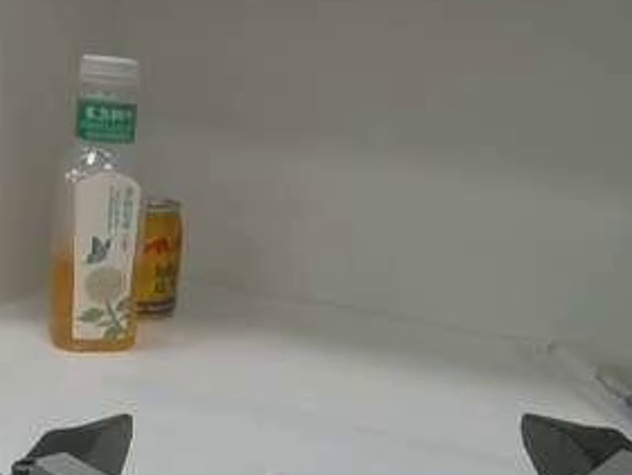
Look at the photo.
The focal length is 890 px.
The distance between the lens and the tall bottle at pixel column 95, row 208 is 0.591 m.
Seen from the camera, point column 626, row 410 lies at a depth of 0.606 m.
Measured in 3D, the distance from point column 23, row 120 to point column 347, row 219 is 0.289 m.
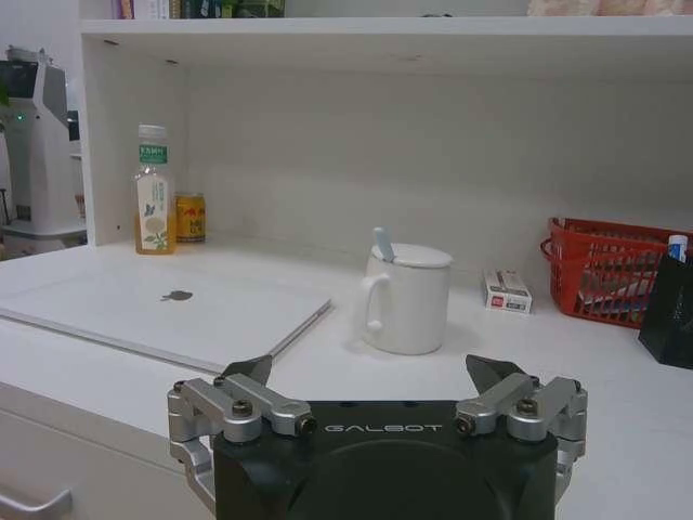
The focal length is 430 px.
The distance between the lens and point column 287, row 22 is 0.528 m.
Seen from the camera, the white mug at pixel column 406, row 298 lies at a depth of 0.408 m.
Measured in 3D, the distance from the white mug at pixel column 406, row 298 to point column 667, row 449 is 0.229 m.
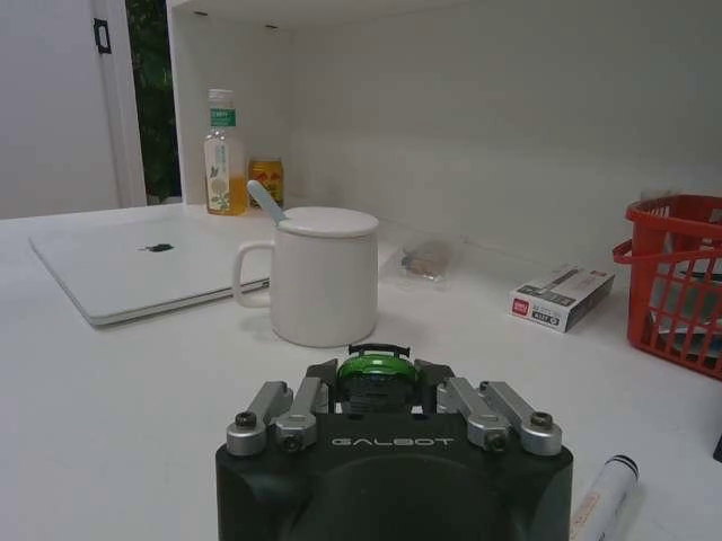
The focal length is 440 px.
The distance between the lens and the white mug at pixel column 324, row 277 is 0.332 m.
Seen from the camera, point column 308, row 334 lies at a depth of 0.347 m.
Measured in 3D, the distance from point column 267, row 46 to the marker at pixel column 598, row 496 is 0.889 m.
